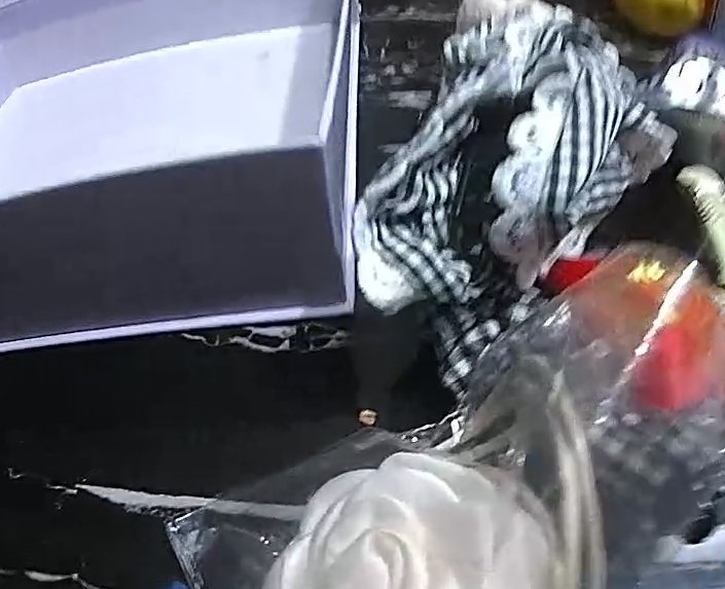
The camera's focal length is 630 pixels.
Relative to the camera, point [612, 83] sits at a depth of 144 mm.
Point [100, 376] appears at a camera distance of 178 mm.
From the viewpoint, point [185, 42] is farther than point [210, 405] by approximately 170 mm.
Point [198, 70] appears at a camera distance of 310 mm.
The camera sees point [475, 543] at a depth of 105 mm.
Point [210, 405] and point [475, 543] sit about 89 mm from each other.
